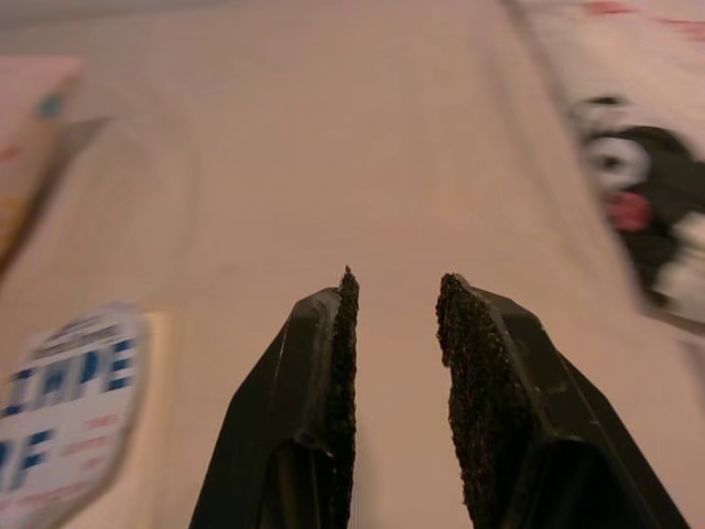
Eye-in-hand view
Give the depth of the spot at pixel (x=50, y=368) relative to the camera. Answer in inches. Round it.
It's roughly 15in from the lens.
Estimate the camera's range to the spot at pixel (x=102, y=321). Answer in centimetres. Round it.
Looks like 38cm.
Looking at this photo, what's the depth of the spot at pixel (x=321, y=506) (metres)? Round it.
I'd say 0.06m.
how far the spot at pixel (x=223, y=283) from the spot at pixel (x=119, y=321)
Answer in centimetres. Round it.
9cm or so.
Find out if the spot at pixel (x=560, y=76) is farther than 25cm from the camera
yep
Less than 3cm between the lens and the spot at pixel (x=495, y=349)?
nope
